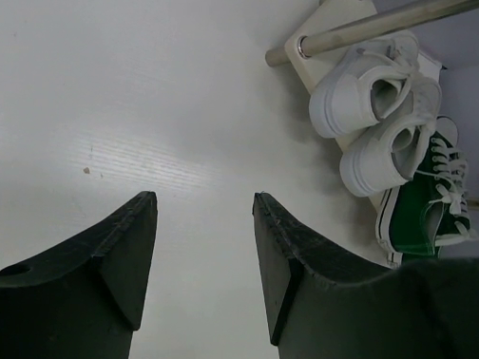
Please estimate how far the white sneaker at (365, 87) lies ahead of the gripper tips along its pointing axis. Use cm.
Estimated 25.5 cm.

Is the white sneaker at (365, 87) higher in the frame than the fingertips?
Yes.

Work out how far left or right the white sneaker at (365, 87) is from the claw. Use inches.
My estimate is 7.0 in right.

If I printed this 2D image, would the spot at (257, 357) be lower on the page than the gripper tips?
Yes.

